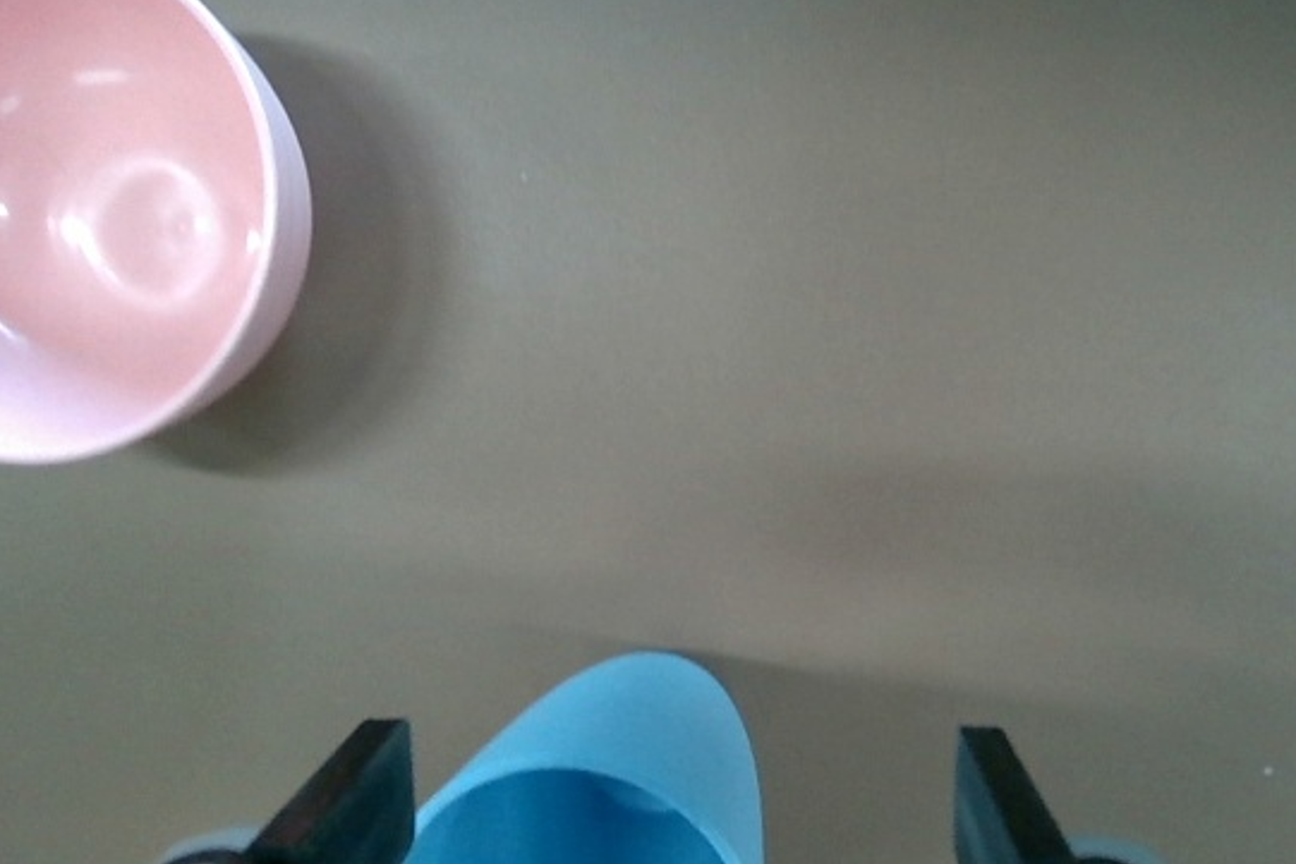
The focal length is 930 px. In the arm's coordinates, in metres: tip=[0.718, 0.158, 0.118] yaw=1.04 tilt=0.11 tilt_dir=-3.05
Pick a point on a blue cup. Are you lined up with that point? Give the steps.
Blue cup: pixel (590, 850)
Going straight down, the gripper lands at: (740, 596)
Error right in the picture ≈ -0.043 m
Error up in the picture ≈ -0.071 m
Picture right, in the arm's axes = (cos(yaw), sin(yaw)) = (cos(1.04), sin(1.04)) = (0.506, 0.862)
Picture up, in the arm's axes = (-sin(yaw), cos(yaw)) = (-0.862, 0.506)
Move = error right × picture right + error up × picture up = -0.043 × (0.506, 0.862) + (-0.071) × (-0.862, 0.506) = (0.039, -0.073) m
Goal = tip + move = (0.718, 0.158) + (0.039, -0.073) = (0.757, 0.085) m
Distance to move = √(0.039² + (-0.073)²) = 0.083 m
Lined up (within 0.02 m)? 0.083 ≥ 0.02, so no
